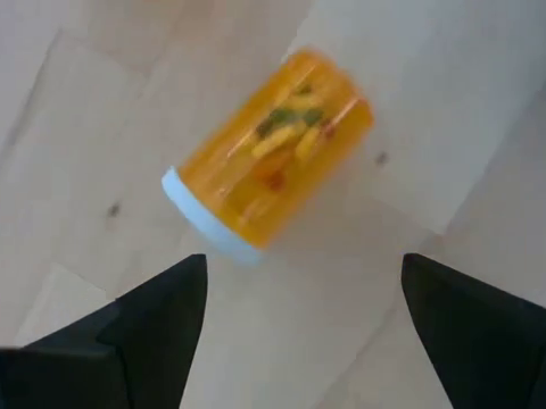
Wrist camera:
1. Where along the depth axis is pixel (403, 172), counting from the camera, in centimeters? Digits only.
15.0
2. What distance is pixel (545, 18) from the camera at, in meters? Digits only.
0.142
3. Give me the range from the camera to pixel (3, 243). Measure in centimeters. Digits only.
16.8
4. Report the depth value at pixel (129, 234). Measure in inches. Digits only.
6.4
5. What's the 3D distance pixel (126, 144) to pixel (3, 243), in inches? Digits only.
3.0
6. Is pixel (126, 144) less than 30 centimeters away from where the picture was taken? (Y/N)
Y
